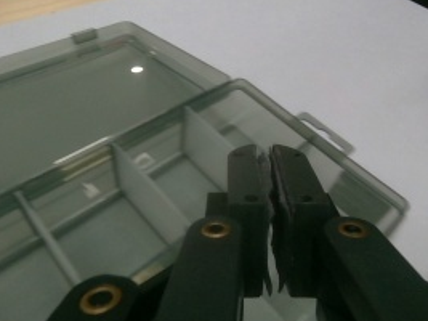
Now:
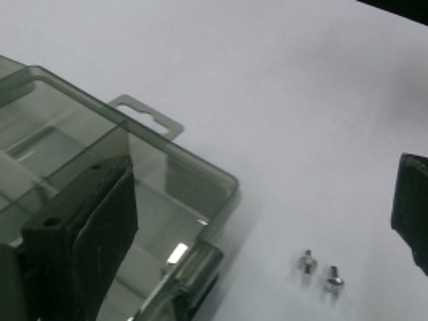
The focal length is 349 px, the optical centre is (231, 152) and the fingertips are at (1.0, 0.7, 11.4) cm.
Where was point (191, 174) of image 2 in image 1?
[361, 189]
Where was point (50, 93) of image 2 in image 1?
[245, 100]
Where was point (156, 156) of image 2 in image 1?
[333, 169]
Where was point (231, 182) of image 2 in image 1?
[400, 202]
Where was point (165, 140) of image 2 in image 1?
[345, 157]
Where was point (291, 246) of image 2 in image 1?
out of view
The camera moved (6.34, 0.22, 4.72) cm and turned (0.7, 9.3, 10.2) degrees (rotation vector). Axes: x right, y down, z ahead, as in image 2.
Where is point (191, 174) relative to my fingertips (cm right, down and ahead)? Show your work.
In image 1: (361, 189)
Lens distortion: small
With the camera's turn undone = (361, 189) rotated by (-0.7, -9.3, -10.2) degrees = (305, 174)
Parallax in x = 305 - 191 = 114 px
Pixels from centre = 305 - 231 = 74 px
Depth = (focal length * move right - pixels from centre * move ahead) / parallax = (349 * 6.34 - 74 * 4.72) / 114 = (2212.66 - 349.28) / 114 = 1863.38 / 114 = 16.3 cm
Right of the camera = (x - centre x) * depth / focal length = (191 - 231) * 16.3 / 349 = -1.9 cm
Down from the camera = (y - centre y) * depth / focal length = (174 - 152) * 16.3 / 349 = 1.0 cm
From the fingertips = (right, down, depth) - fingertips = (-1.9, 1.0, 16.3) - (1.0, 0.7, 11.4) = (-2.9, 0.3, 4.9) cm
Would closing now pinch that exact spot? no
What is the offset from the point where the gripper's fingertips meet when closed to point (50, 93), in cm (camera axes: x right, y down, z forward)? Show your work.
In image 1: (245, 100)
Lens distortion: small
With the camera's turn undone = (245, 100) rotated by (-0.7, -9.3, -10.2) degrees = (179, 107)
Parallax in x = 179 - 50 = 129 px
Pixels from centre = 179 - 231 = -52 px
Depth = (focal length * move right - pixels from centre * move ahead) / parallax = (349 * 6.34 - (-52) * 4.72) / 129 = (2212.66 - (-245.44)) / 129 = 2458.1 / 129 = 19.1 cm
Right of the camera = (x - centre x) * depth / focal length = (50 - 231) * 19.1 / 349 = -9.9 cm
Down from the camera = (y - centre y) * depth / focal length = (93 - 152) * 19.1 / 349 = -3.2 cm
From the fingertips = (right, down, depth) - fingertips = (-9.9, -3.2, 19.1) - (1.0, 0.7, 11.4) = (-10.9, -3.9, 7.7) cm
Would closing now pinch that exact spot? no
